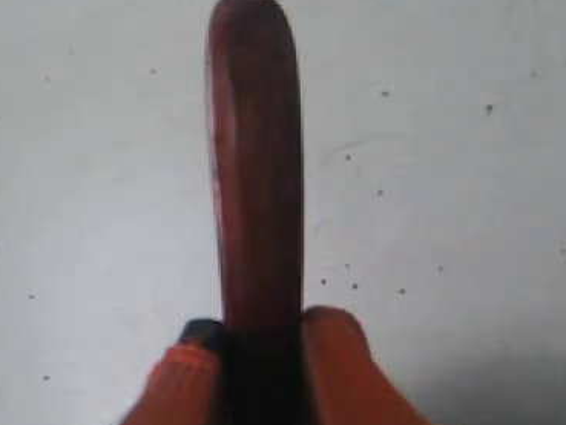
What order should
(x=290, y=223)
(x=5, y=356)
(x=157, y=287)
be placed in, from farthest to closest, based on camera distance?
(x=5, y=356)
(x=157, y=287)
(x=290, y=223)

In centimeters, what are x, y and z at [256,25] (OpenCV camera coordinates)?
(-0.3, -2.2, 9.0)

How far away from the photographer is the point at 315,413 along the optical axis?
95 mm

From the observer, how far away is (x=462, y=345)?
0.632ft

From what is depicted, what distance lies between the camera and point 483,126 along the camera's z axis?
199mm

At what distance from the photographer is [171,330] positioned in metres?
0.240

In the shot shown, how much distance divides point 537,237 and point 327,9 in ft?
0.307

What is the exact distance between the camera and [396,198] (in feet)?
0.682

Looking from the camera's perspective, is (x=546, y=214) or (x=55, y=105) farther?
(x=55, y=105)

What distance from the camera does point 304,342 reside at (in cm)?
10.8

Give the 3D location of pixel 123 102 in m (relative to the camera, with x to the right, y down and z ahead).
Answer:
(-0.057, -0.040, 0.268)

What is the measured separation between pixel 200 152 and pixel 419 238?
0.081 meters

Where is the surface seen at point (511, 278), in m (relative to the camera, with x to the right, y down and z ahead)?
(0.056, 0.016, 0.189)

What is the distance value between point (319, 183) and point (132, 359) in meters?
0.086

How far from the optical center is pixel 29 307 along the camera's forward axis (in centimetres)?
27.6

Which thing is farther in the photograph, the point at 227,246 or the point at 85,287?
the point at 85,287

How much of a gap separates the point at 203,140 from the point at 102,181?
46mm

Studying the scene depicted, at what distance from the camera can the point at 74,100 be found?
28.3 centimetres

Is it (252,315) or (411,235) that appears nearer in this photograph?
(252,315)

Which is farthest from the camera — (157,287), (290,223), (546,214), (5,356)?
(5,356)

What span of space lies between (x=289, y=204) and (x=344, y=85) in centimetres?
13.3

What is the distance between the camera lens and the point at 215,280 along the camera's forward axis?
0.235m

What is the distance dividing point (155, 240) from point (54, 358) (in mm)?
58
